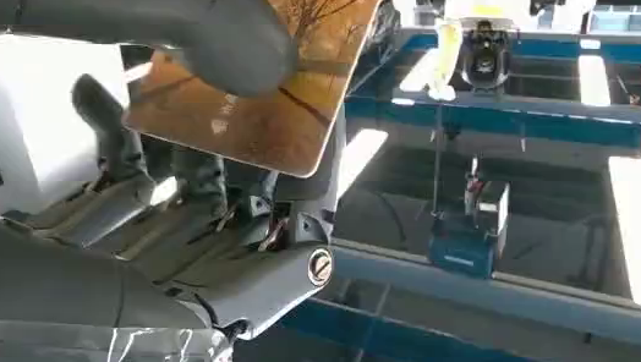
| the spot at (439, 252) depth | 7.5 feet |
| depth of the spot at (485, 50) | 6.8 feet |
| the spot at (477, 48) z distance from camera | 6.8 feet |
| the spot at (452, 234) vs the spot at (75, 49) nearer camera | The spot at (452, 234) |
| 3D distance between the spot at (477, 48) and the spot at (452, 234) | 2.5 feet |
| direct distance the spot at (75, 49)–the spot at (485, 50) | 9.7 feet |
